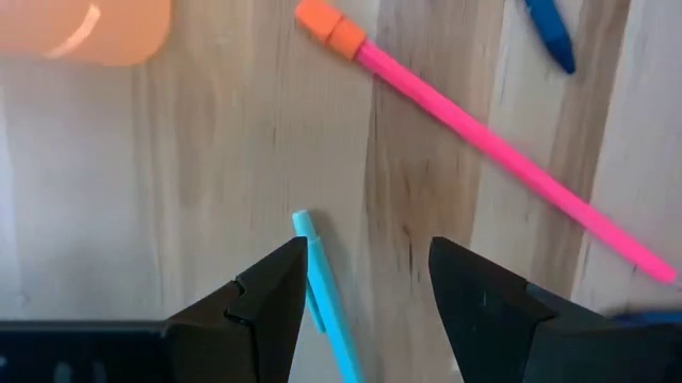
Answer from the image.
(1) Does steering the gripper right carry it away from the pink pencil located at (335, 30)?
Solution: Yes
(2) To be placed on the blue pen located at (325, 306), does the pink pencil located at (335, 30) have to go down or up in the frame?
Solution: Down
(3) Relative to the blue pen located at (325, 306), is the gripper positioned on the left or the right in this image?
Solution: Right
